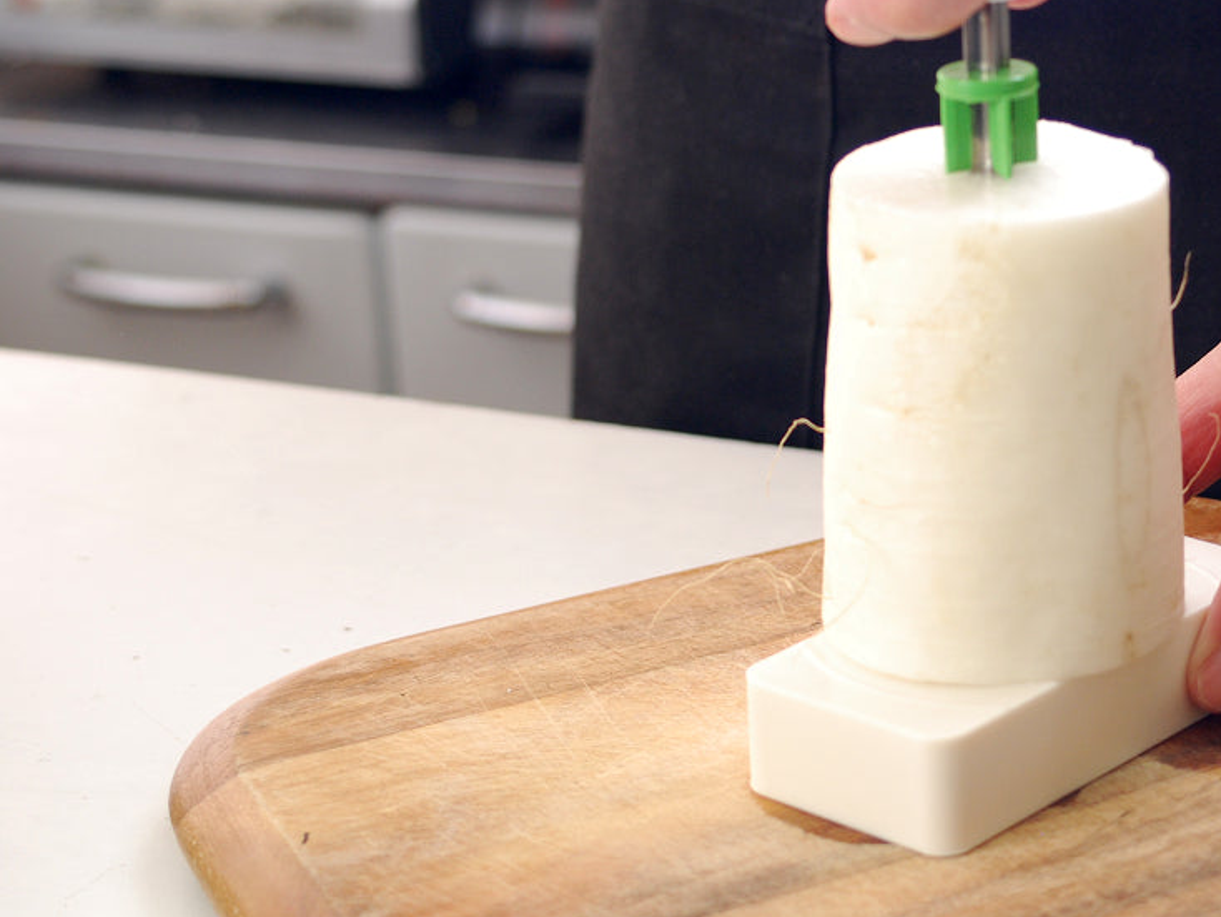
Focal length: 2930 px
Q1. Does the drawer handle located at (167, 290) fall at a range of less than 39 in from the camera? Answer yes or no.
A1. No.

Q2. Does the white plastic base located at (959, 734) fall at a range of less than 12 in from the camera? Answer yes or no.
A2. No.

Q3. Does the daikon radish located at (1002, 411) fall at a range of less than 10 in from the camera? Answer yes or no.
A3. No.

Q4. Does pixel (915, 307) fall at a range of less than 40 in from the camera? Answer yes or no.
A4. Yes.

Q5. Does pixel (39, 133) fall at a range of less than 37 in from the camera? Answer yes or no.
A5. No.

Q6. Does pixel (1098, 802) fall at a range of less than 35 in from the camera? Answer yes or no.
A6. Yes.

